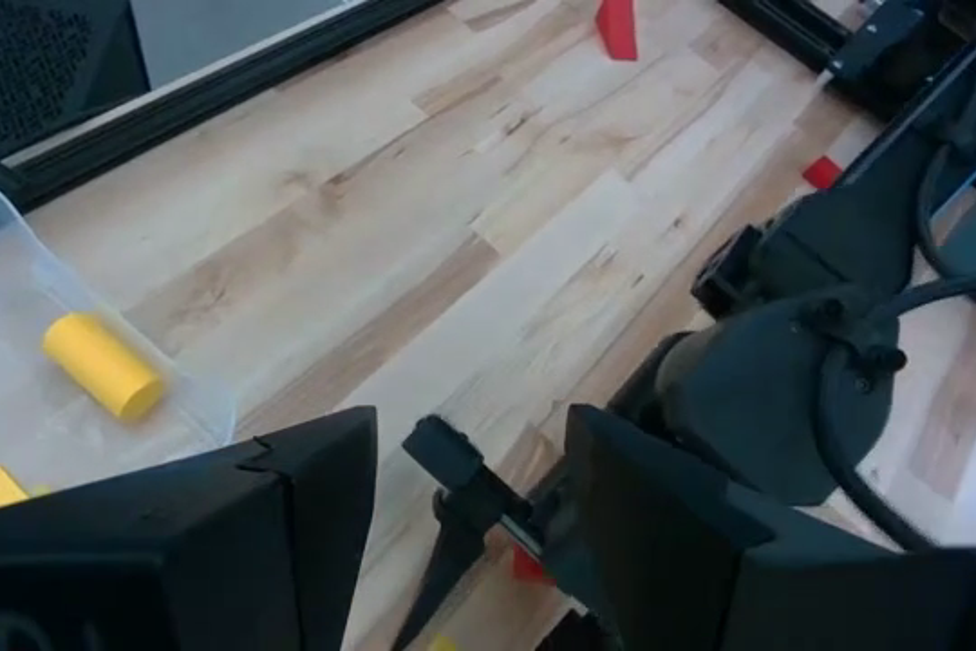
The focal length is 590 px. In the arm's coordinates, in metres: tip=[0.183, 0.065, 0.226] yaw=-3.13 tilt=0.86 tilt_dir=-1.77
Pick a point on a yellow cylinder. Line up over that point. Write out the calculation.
Yellow cylinder: pixel (105, 367)
Spot straight below the gripper: (334, 568)
Gap right in the picture ≈ -0.131 m
Gap up in the picture ≈ 0.094 m
Picture right, in the arm's axes = (cos(yaw), sin(yaw)) = (cos(-3.13), sin(-3.13)) = (-1.000, -0.012)
Picture up, in the arm's axes = (-sin(yaw), cos(yaw)) = (0.012, -1.000)
Move = gap right × picture right + gap up × picture up = -0.131 × (-1.000, -0.012) + 0.094 × (0.012, -1.000) = (0.132, -0.092) m
New position = tip + move = (0.183, 0.065) + (0.132, -0.092) = (0.315, -0.027) m
Distance to move = √(0.132² + (-0.092)²) = 0.161 m
Already lined up (within 0.02 m)? 0.161 ≥ 0.02, so no
